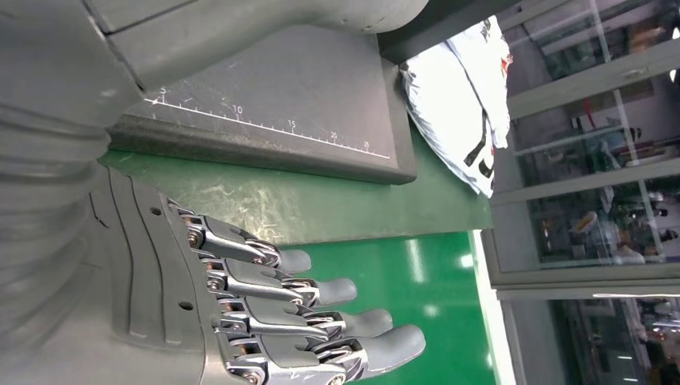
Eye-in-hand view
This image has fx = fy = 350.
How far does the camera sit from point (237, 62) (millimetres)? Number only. 239
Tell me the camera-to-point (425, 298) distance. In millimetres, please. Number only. 464
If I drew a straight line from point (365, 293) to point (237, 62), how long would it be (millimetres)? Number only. 256
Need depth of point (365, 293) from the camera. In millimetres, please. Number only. 370
